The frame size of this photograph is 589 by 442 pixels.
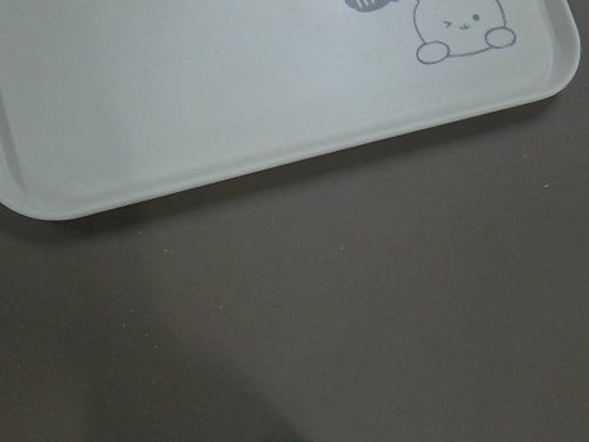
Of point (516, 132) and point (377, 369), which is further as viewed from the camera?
point (516, 132)

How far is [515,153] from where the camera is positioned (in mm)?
309

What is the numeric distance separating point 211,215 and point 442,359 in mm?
132

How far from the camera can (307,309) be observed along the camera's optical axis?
0.907 ft

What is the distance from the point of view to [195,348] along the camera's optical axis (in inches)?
10.46

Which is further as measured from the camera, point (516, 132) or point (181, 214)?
point (516, 132)

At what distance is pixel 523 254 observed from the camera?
29.8cm

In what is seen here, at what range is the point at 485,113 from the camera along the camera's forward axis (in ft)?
0.98

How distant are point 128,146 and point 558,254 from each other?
22.3cm

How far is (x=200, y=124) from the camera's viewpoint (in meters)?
0.28

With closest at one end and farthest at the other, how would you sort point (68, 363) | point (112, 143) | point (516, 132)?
point (68, 363) < point (112, 143) < point (516, 132)

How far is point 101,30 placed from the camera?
28.8cm

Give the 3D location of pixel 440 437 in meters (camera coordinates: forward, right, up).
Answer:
(0.274, 0.070, -0.103)

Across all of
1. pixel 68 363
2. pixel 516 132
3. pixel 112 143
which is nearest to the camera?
pixel 68 363

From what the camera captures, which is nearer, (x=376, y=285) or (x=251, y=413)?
(x=251, y=413)

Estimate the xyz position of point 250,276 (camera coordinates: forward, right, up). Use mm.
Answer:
(276, -21, -26)

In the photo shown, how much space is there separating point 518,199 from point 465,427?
4.72 inches

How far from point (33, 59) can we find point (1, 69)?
15mm

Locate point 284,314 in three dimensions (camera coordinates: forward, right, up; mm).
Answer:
(274, -5, -44)

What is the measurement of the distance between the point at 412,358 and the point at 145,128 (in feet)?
0.55

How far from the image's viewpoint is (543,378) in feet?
0.94

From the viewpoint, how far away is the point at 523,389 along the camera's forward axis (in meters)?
0.28

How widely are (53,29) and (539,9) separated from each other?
0.840 ft
